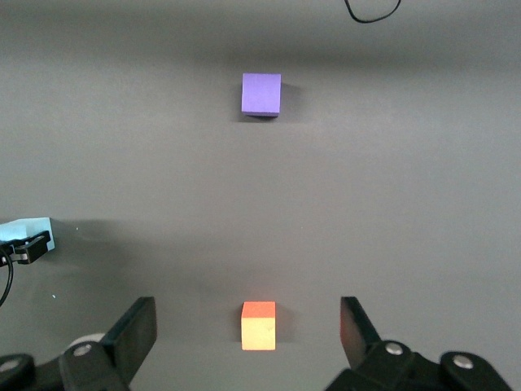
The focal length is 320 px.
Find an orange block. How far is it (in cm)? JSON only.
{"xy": [260, 325], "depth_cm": 55.6}
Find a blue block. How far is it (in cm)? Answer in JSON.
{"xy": [25, 230], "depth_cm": 55.0}
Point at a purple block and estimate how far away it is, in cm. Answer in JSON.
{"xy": [261, 94], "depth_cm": 50.2}
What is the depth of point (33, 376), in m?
0.100
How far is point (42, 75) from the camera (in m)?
0.567
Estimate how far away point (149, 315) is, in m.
0.145
